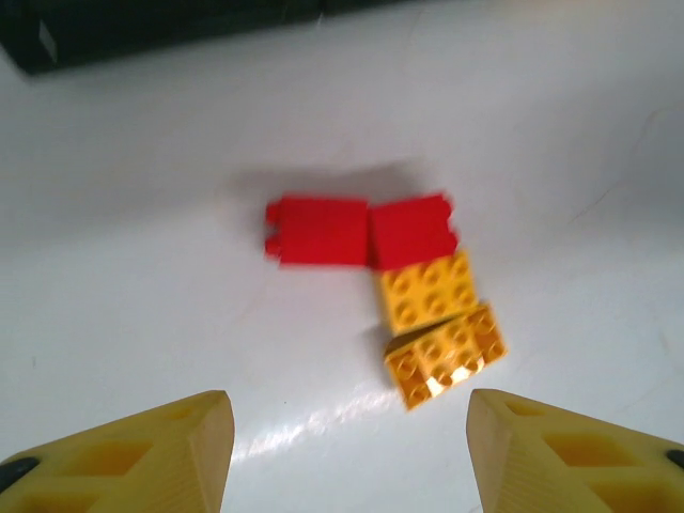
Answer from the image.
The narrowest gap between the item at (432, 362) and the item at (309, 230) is 1.9in.
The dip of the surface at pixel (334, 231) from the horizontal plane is 1°.
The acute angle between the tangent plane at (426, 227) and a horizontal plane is 1°.
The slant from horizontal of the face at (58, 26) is 45°.
